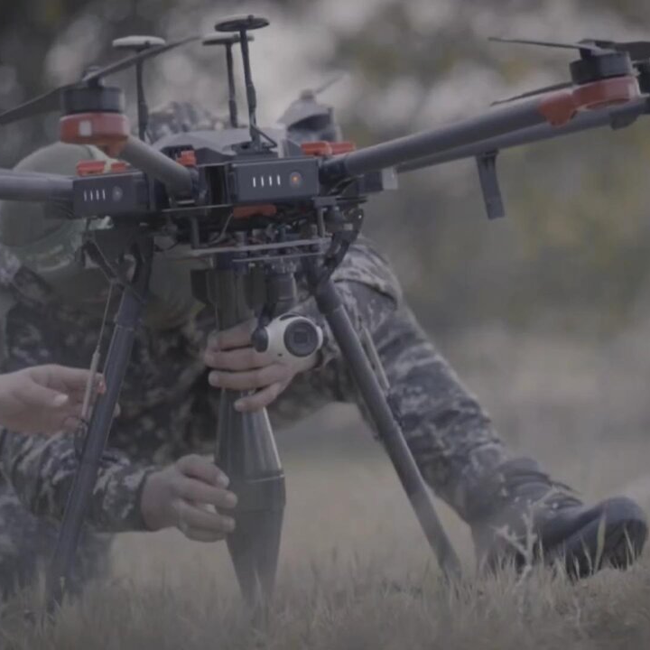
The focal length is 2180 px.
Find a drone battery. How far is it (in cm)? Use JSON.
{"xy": [275, 180], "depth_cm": 223.4}
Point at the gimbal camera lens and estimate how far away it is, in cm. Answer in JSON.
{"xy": [289, 337], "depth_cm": 229.8}
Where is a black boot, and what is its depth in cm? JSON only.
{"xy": [557, 525], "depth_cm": 255.8}
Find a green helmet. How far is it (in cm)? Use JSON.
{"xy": [68, 255], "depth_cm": 263.3}
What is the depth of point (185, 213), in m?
2.288
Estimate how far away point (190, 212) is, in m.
2.280
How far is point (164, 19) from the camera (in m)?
3.602
